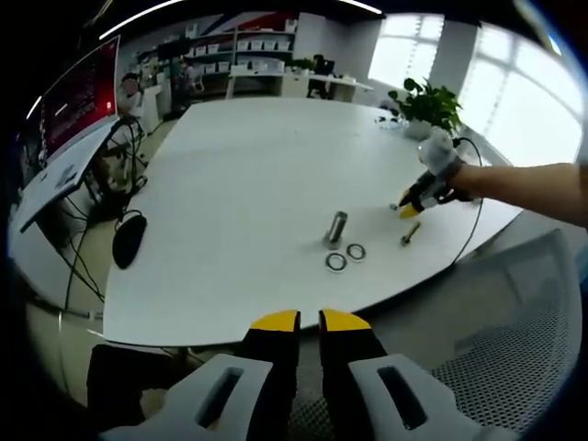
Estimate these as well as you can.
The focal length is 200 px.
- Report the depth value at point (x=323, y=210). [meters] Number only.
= 0.382
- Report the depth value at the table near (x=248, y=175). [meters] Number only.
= 0.431
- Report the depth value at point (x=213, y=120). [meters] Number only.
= 0.662
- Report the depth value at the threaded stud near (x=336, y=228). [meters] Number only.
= 0.299
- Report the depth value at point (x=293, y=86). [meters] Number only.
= 2.386
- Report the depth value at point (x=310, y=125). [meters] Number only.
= 0.700
